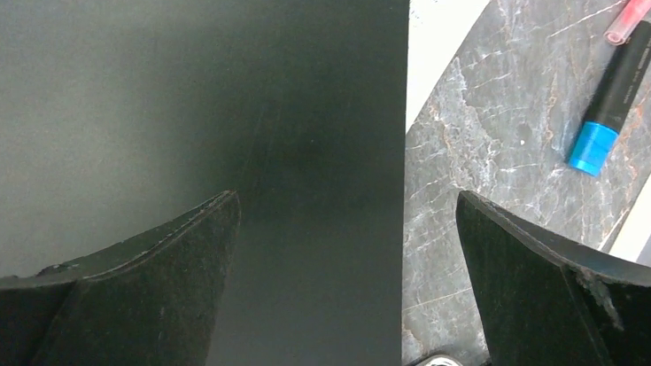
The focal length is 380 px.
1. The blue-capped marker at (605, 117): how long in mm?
around 105 mm
